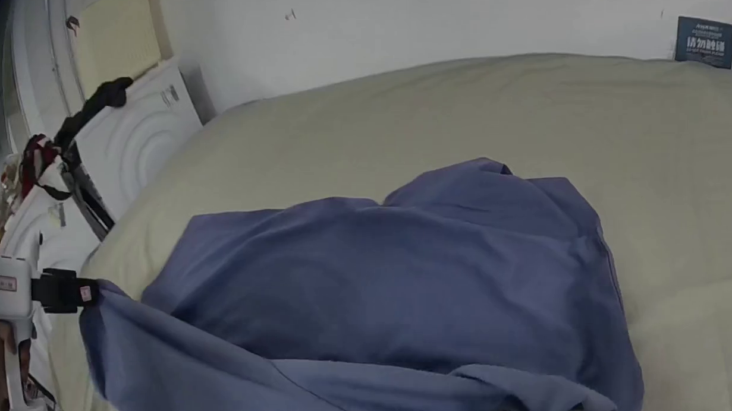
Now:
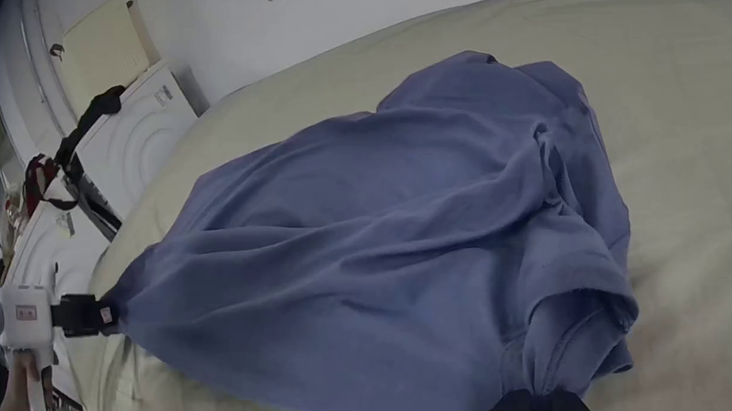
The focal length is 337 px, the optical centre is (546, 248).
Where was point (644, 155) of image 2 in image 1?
[656, 316]
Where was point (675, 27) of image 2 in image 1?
[696, 126]
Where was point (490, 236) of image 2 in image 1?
out of view
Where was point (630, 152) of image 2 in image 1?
[642, 310]
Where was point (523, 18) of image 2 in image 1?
[542, 92]
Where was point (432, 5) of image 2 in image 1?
[449, 50]
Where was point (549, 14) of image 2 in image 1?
[568, 91]
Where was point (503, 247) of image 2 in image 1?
out of view
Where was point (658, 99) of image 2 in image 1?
[676, 237]
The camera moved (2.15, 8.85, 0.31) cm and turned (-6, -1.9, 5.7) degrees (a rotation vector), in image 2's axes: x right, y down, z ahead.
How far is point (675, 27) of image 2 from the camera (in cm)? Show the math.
In image 1: (696, 126)
Lens distortion: too large to triangulate
Depth by eye ≈ 42.2 cm
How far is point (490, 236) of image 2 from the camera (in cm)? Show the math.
In image 1: out of view, so can't triangulate
Depth by eye ≈ 19.0 cm
